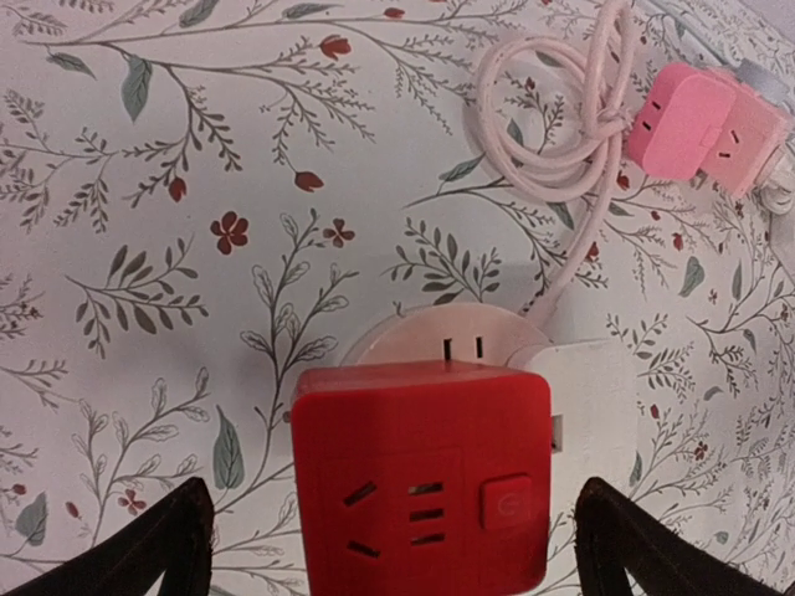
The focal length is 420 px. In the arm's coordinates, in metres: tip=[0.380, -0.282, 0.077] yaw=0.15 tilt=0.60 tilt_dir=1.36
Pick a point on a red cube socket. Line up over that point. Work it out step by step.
Red cube socket: pixel (424, 458)
Going straight down, the gripper lands at: (395, 511)
Gap right in the picture: about 0.004 m
Gap up in the picture: about 0.017 m
Picture right, in the arm's axes = (cos(yaw), sin(yaw)) = (cos(0.15), sin(0.15)) = (0.989, 0.149)
Picture up, in the arm's axes = (-sin(yaw), cos(yaw)) = (-0.149, 0.989)
Move = gap right * picture right + gap up * picture up = 0.004 * (0.989, 0.149) + 0.017 * (-0.149, 0.989) = (0.001, 0.017) m
New position = tip + move = (0.380, -0.282) + (0.001, 0.017) = (0.381, -0.265) m
Length of the move = sqrt(0.001^2 + 0.017^2) = 0.017 m
Already lined up (within 0.02 m)? 0.017 < 0.02, so yes
